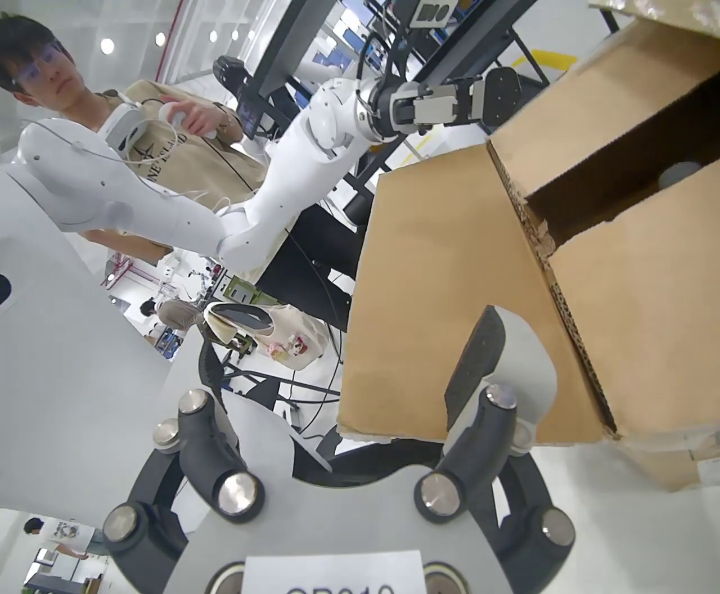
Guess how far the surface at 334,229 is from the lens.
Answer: The distance from the camera to the surface at 334,229 is 831 mm.
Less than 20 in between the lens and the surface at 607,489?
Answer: yes
